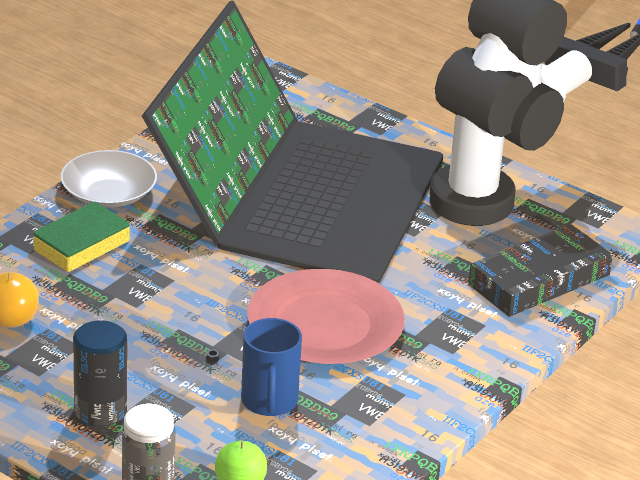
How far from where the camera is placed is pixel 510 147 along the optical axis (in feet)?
14.973

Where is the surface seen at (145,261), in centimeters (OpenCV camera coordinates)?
(-24.1, 3.0, 292.9)

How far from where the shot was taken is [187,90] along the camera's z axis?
2.978 meters

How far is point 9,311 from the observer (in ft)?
9.022

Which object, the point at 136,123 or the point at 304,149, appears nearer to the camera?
the point at 304,149

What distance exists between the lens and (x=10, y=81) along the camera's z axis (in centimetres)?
467.7

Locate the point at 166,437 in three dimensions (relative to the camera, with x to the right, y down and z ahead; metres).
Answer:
(-0.178, 0.229, 2.455)

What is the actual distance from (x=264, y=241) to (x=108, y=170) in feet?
0.937

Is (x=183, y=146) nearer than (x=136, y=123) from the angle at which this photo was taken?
Yes

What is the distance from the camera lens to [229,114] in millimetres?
3061

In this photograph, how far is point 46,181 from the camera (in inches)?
171.64

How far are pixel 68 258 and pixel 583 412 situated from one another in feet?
4.230

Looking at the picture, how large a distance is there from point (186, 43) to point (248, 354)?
2310 mm

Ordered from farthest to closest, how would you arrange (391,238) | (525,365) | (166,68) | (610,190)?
(166,68) > (610,190) > (391,238) > (525,365)

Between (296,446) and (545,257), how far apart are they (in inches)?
20.03

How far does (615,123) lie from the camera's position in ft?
15.317

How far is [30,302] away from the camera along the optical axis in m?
2.762
